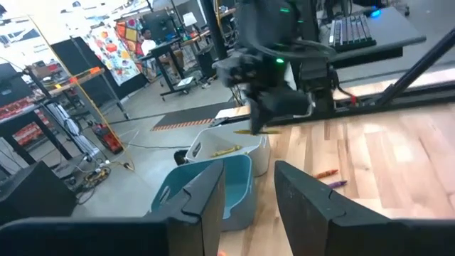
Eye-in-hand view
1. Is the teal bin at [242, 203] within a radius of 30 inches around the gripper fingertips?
yep
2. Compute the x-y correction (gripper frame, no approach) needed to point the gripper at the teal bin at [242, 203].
0.5 inches right and 7.7 inches down
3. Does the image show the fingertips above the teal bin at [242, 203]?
yep
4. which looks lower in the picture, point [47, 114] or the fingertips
the fingertips
